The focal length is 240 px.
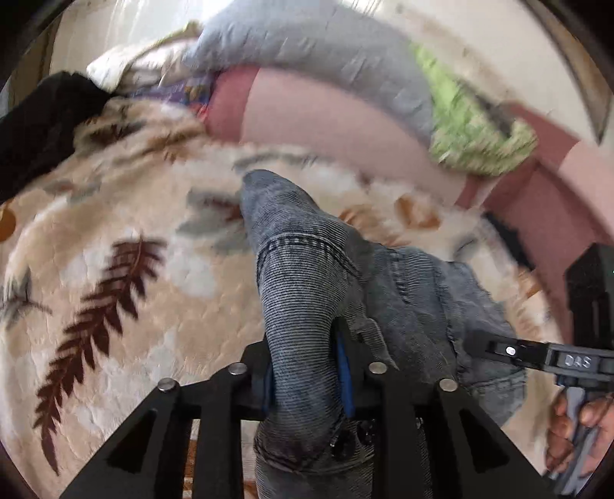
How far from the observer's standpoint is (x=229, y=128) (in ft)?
1.370

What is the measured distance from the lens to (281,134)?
0.436 meters

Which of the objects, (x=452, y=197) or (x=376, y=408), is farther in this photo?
(x=452, y=197)

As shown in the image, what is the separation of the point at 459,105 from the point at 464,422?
0.582 m

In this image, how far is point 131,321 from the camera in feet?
0.443

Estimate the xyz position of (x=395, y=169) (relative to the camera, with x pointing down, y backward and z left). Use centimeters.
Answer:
(-22.8, -50.6, -21.4)

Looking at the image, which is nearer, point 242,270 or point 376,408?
point 376,408

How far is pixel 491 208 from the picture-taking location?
1.989 feet

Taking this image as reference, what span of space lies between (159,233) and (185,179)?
114 millimetres

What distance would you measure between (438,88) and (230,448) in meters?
0.641

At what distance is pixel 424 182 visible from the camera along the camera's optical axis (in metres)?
0.529

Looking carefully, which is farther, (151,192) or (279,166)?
(279,166)

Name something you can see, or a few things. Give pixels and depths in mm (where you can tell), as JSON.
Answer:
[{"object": "black garment", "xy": [42, 123]}, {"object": "green cloth", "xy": [472, 123], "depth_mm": 353}, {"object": "grey-blue denim pants", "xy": [302, 291], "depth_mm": 100}, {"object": "pink bolster", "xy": [326, 111], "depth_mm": 422}, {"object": "floral blanket", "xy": [114, 238], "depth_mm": 171}, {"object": "grey pillow", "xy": [307, 42]}]

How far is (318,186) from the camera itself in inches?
14.00

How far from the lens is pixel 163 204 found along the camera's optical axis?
0.225m

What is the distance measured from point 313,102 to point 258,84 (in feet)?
0.404

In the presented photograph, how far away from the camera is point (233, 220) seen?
0.796ft

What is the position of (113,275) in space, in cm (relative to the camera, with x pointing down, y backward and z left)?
(1.0, -15.0, 16.3)
